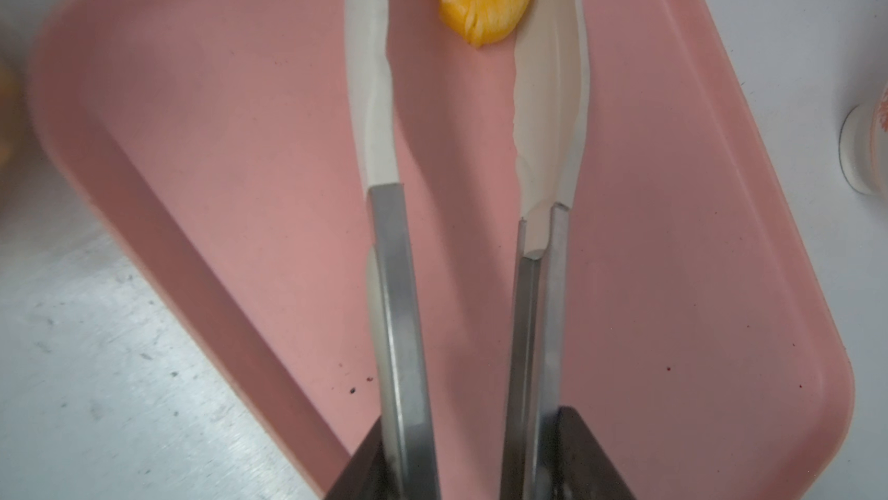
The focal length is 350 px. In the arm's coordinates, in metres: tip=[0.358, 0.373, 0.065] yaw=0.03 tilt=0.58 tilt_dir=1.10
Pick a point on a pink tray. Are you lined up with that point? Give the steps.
Pink tray: at (191, 113)
Going straight down, the gripper lands at: (466, 433)
Error right in the image ~ -0.079 m
Error up in the image ~ 0.085 m
Image right, in the arm's axes = (cos(yaw), sin(yaw)) = (cos(0.03), sin(0.03)) = (1.000, 0.030)
Image up, in the arm's axes = (-sin(yaw), cos(yaw)) = (-0.030, 1.000)
Move = error right * image right + error up * image up = -0.079 * (1.000, 0.030) + 0.085 * (-0.030, 1.000) = (-0.082, 0.083) m
Target = tip + move = (0.358, 0.373) + (-0.082, 0.083) = (0.276, 0.456) m
Distance to move = sqrt((-0.082)**2 + 0.083**2) = 0.117 m
Lined up (within 0.02 m)? 0.117 >= 0.02, so no
